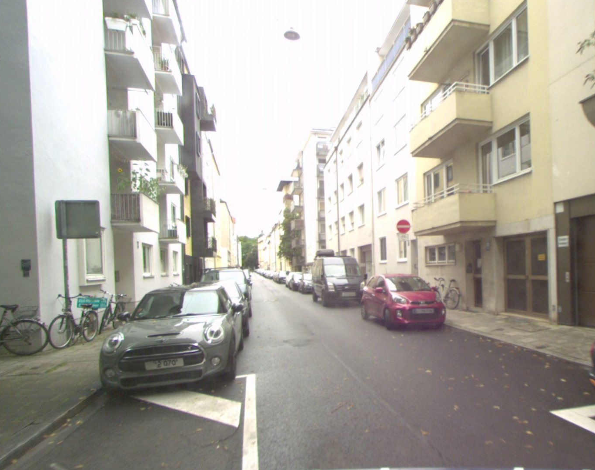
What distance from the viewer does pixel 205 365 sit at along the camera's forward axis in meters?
5.55

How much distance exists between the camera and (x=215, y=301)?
7.09m

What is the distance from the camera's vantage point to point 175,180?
20735 millimetres

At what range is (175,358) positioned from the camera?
5501mm

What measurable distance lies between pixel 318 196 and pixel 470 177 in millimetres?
39503

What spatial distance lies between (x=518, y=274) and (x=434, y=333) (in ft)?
9.82

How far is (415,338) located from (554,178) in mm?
4981

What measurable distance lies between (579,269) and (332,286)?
1105 centimetres

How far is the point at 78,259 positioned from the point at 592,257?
39.4 ft

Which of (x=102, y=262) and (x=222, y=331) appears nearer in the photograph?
(x=222, y=331)

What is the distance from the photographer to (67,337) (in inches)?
384

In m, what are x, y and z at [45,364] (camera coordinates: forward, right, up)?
(8.62, -4.58, -2.51)

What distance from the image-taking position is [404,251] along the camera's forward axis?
753 inches

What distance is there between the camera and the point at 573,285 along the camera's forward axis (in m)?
7.60

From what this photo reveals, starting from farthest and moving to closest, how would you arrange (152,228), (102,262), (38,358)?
(152,228) > (102,262) > (38,358)

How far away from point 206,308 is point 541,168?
8044 millimetres

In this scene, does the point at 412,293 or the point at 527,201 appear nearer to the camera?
the point at 527,201

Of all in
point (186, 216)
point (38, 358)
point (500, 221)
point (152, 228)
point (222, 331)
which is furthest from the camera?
point (186, 216)

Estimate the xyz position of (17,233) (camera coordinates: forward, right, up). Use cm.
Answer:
(921, -521, -4)

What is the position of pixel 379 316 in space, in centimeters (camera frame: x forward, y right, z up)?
(1086, 239, -230)

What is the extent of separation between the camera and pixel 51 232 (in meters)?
10.0

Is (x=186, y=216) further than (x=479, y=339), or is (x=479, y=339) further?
(x=186, y=216)

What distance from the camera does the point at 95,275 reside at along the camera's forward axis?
1252 centimetres
